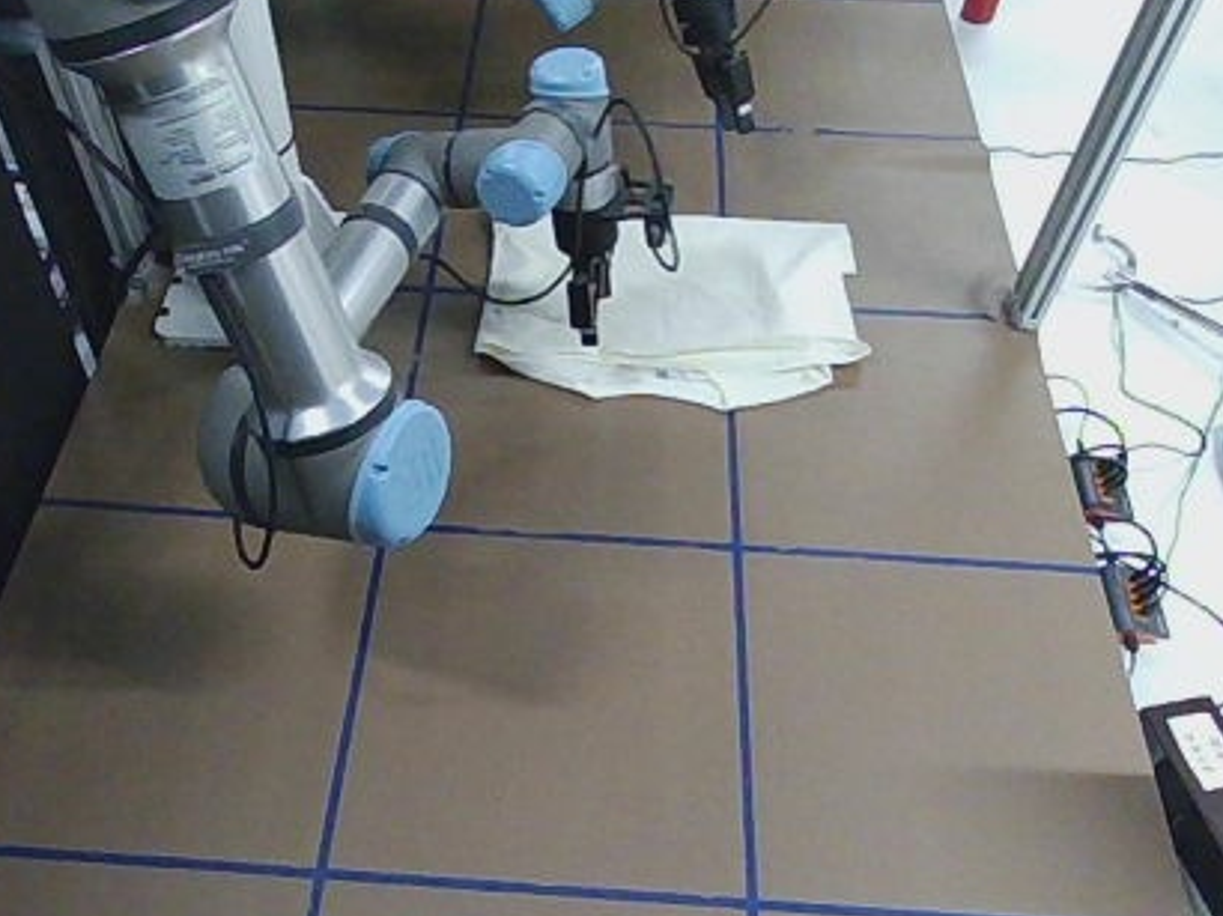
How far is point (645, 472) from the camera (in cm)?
129.6
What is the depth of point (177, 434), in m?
1.329
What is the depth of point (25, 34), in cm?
68.3
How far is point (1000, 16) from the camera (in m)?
2.064
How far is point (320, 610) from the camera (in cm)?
118.5
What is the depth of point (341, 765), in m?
1.083
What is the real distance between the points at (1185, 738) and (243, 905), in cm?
95.8
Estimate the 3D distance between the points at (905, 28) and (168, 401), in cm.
138.3
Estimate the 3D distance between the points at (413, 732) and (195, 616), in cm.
27.9
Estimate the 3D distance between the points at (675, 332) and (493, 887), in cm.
75.9
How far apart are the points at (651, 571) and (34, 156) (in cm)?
86.4
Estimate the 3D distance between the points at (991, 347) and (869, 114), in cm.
52.1
